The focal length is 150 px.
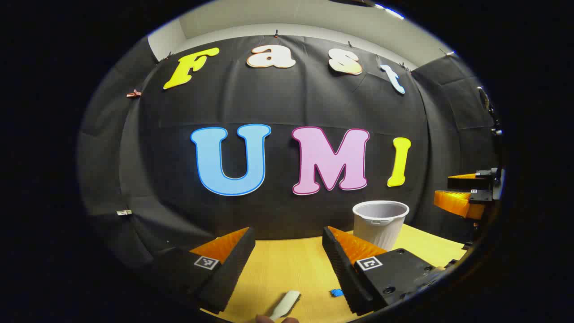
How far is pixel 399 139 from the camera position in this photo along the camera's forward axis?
1.984 ft

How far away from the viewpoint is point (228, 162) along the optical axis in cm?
52.7

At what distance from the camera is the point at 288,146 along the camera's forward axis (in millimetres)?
554

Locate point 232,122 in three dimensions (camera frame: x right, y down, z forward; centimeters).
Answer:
(-21.3, -18.6, 51.5)

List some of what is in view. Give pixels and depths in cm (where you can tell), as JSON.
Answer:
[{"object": "worktop", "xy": [292, 264], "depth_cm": 42.8}, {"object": "white handle", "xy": [285, 304]}]

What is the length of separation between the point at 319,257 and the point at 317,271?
0.095 meters

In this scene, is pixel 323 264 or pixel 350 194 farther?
pixel 350 194

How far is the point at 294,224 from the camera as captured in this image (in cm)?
58.8

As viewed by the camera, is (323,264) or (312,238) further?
(312,238)

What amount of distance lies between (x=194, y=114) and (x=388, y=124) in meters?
0.932

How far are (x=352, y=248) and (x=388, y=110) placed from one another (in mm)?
818

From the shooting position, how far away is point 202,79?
19.13 inches

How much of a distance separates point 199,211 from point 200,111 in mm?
506

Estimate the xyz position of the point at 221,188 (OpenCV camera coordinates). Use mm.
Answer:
(-262, 111, 530)

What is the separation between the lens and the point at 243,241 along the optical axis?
4.40 inches

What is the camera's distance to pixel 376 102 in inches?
22.62

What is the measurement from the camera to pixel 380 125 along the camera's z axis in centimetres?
58.4
